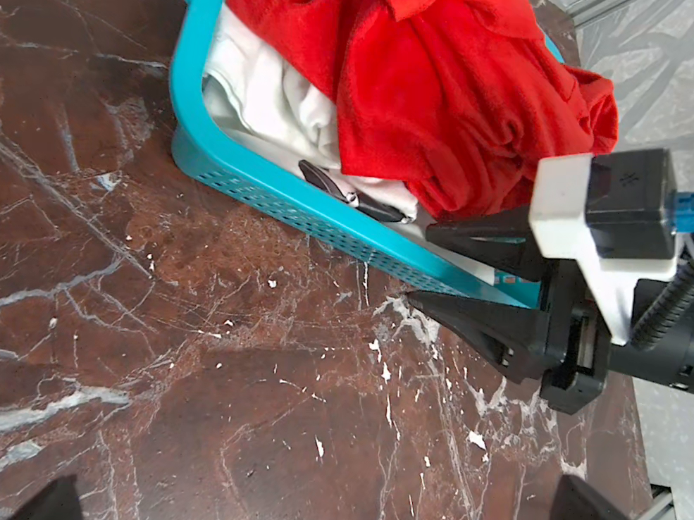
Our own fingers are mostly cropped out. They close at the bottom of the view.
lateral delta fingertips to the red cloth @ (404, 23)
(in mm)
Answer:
right 49 millimetres
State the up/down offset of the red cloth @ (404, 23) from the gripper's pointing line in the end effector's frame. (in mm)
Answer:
up 69 millimetres
